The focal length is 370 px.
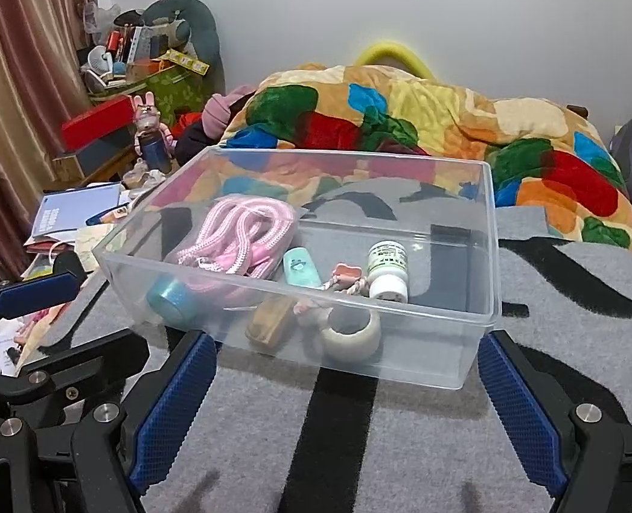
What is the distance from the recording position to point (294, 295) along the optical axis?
0.603 feet

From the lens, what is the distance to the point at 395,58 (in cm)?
147.1

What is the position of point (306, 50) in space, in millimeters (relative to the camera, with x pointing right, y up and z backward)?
(-57, 978, -1585)

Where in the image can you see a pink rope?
[238, 230]

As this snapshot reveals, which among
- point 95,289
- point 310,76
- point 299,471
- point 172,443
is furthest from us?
point 310,76

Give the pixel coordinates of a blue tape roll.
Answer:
(171, 300)

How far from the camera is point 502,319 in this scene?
23.2 centimetres

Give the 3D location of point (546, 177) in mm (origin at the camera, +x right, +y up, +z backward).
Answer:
(402, 135, -552)

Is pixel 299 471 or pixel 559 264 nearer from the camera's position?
pixel 299 471

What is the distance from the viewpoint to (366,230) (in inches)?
12.90

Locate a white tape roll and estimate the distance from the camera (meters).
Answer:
(352, 330), 0.188 meters

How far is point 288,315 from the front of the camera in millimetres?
198

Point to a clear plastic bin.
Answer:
[491, 261]

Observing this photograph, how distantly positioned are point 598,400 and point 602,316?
0.075 metres

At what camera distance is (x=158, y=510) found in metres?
0.160

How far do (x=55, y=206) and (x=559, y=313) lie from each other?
1.058 m

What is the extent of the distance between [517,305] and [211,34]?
6.064ft

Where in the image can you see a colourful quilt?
[443,122]

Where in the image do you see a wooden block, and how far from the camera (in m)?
(271, 321), 0.207 m

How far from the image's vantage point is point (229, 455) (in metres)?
0.187

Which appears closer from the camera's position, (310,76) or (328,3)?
(310,76)

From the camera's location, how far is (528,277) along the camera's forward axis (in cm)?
25.7

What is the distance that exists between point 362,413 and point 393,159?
0.187m
